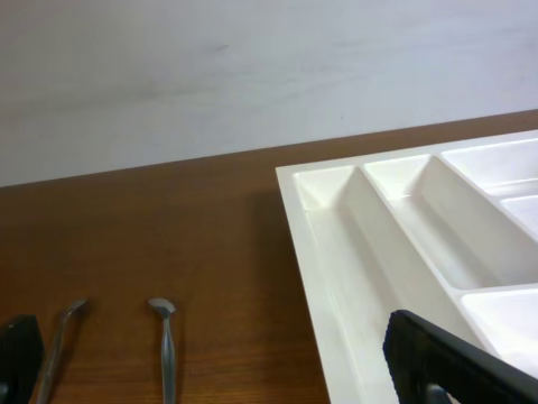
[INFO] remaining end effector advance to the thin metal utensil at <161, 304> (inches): 7.4
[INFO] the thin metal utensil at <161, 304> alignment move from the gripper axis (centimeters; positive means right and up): -5.0, -15.8
